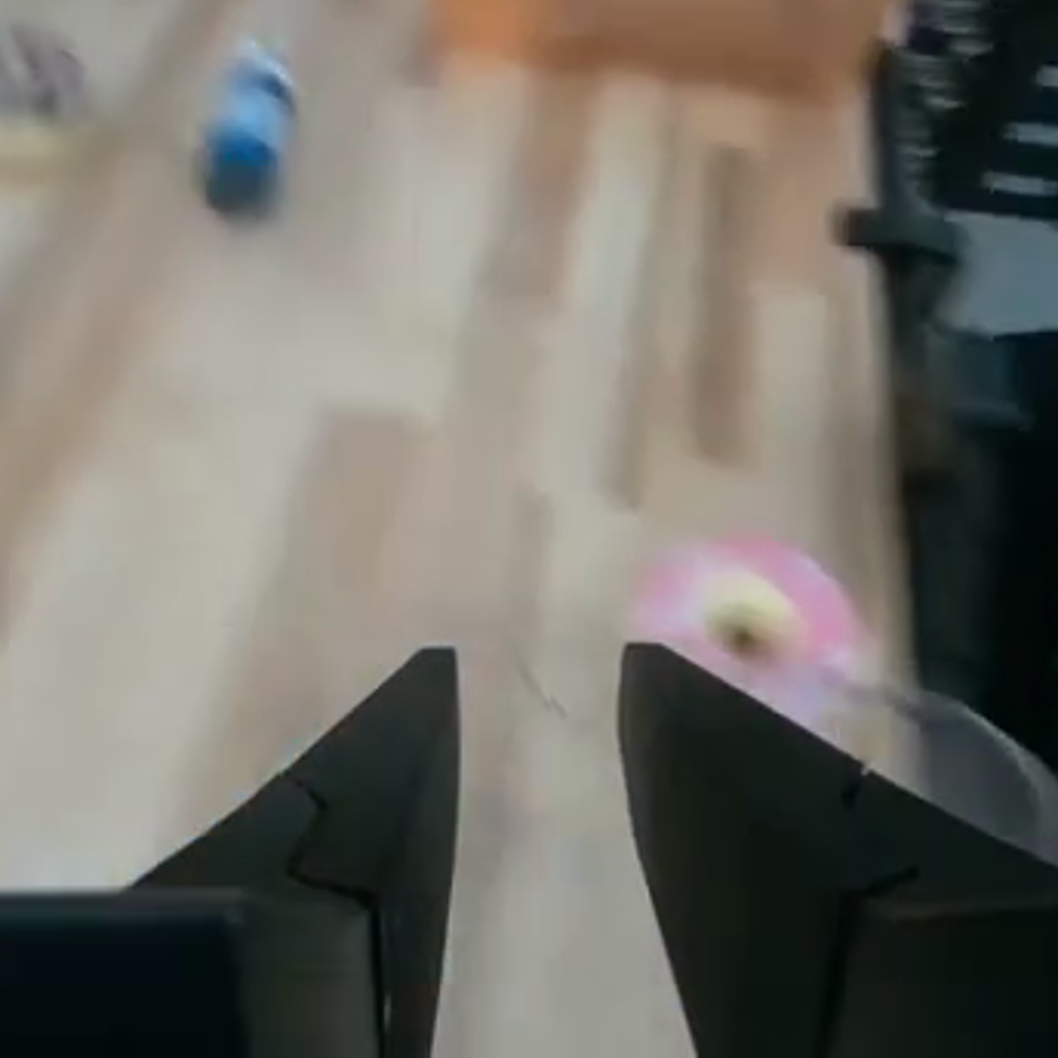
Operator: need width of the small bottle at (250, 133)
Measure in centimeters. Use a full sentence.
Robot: The true width of the small bottle at (250, 133) is 3.7cm.
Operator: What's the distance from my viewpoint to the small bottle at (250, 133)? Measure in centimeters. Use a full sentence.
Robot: The distance between the lens and the small bottle at (250, 133) is 46.0cm.
